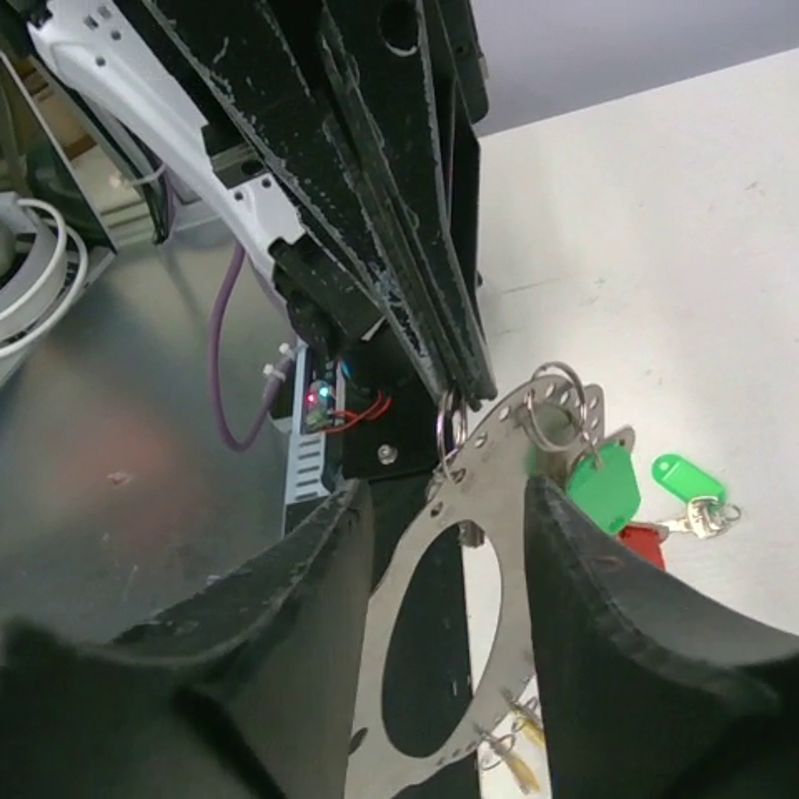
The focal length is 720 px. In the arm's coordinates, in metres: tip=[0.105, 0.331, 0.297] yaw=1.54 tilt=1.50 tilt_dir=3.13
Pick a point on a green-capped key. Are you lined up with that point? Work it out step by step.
Green-capped key: at (688, 480)
Spot straight below the gripper: (612, 746)
Offset right in the image ≈ 0.064 m
Offset up in the image ≈ 0.144 m
Image right, in the arm's axes = (cos(yaw), sin(yaw)) = (cos(1.54), sin(1.54)) = (0.031, 1.000)
Image up, in the arm's axes = (-sin(yaw), cos(yaw)) = (-1.000, 0.031)
Move = offset right × image right + offset up × image up = 0.064 × (0.031, 1.000) + 0.144 × (-1.000, 0.031) = (-0.142, 0.068) m
New position = tip + move = (0.105, 0.331) + (-0.142, 0.068) = (-0.037, 0.399) m
Distance to move = √((-0.142)² + 0.068²) = 0.157 m
Lined up (within 0.02 m)? 0.157 ≥ 0.02, so no
